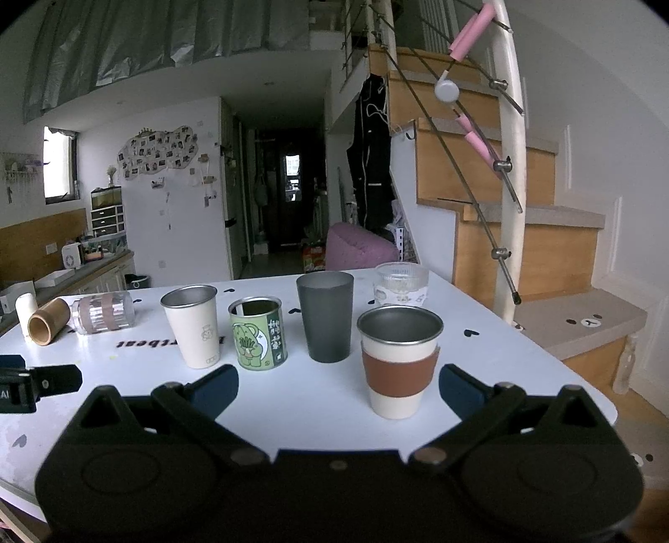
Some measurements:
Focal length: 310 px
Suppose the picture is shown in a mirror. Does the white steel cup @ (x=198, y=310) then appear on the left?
No.
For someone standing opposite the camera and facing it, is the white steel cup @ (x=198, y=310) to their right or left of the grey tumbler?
Right.
